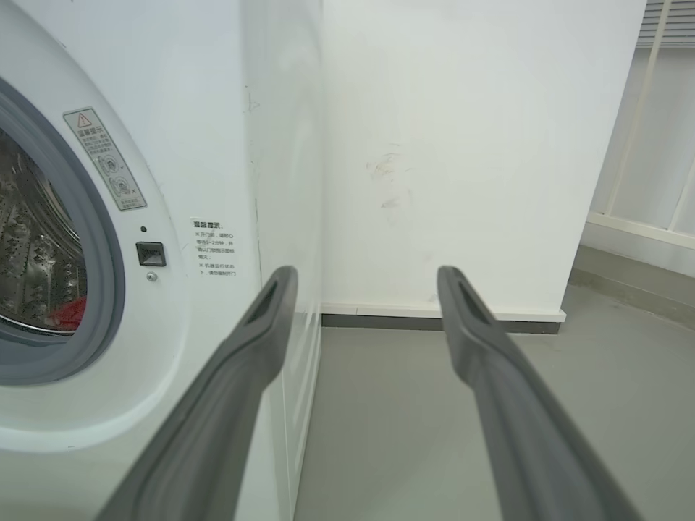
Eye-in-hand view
Comparing the surface at (380, 246) and the surface at (281, 291), the smaller distance from the camera belongs to the surface at (281, 291).
Along the camera's viewing axis, the surface at (667, 348) is 1.00 meters out.
The surface at (542, 106) sits 0.80 meters from the camera.
